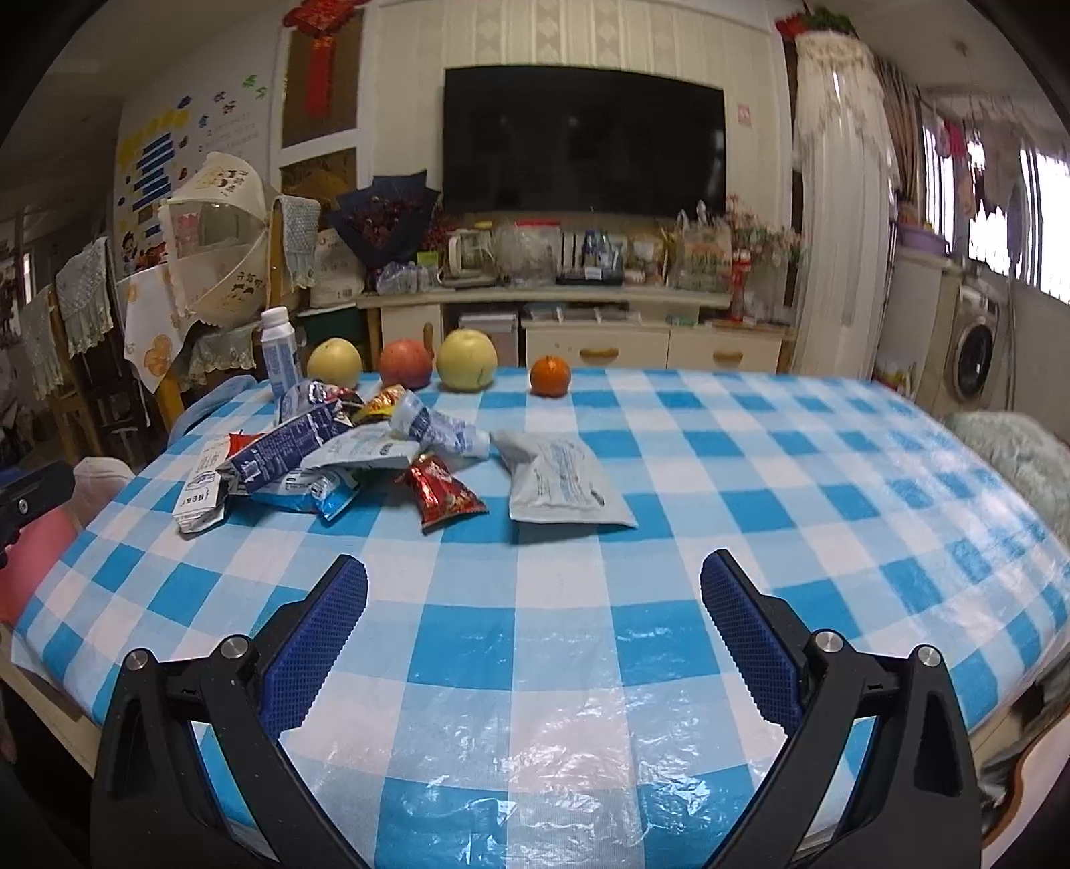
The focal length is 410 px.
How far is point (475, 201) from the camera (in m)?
1.50
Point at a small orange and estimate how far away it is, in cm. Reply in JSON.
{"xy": [552, 375], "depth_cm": 50.2}
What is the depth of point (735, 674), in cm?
18.1
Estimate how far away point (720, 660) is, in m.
0.19
